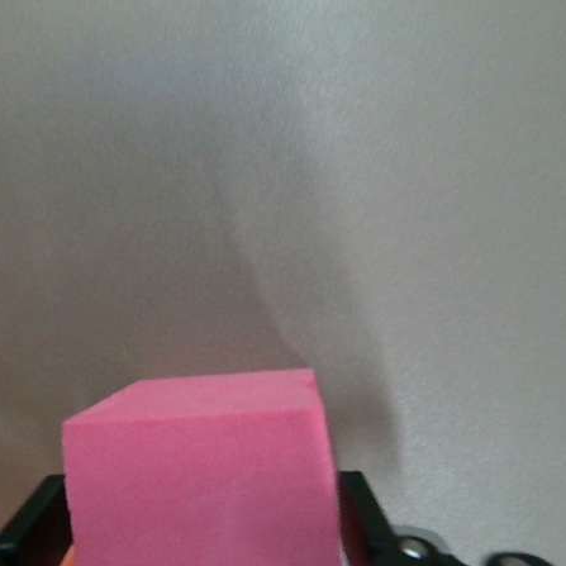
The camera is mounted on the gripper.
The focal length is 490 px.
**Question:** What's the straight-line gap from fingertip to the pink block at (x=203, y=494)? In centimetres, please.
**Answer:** 6.5 cm from the fingertips.

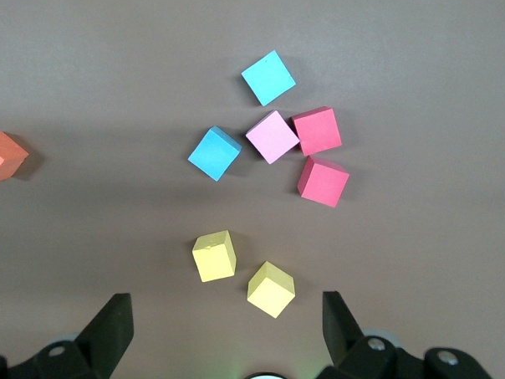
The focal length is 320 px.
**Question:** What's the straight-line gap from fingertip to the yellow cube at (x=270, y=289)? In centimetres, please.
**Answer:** 42.6 cm from the fingertips.

